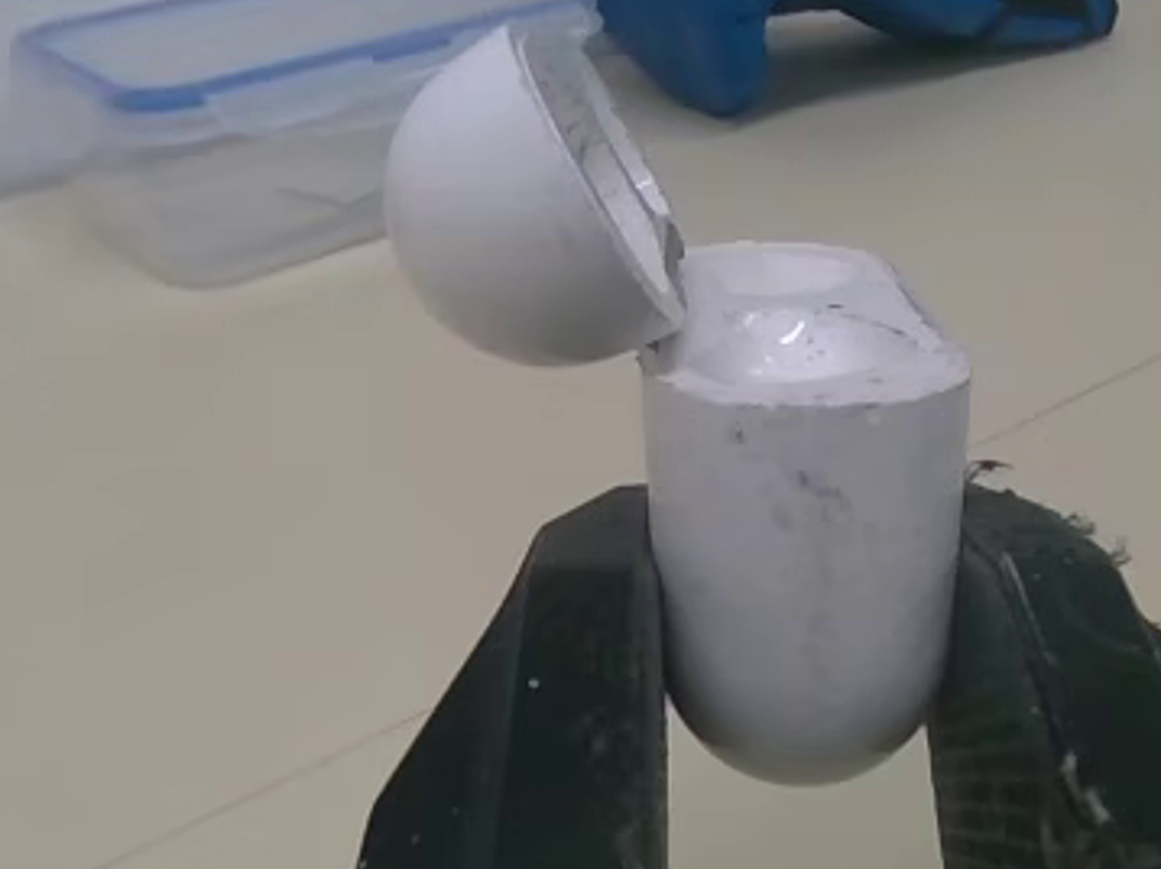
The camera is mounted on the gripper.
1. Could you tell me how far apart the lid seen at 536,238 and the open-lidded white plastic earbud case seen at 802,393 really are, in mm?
18 millimetres
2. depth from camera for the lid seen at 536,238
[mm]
74 millimetres
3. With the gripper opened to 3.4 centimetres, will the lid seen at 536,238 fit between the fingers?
Yes
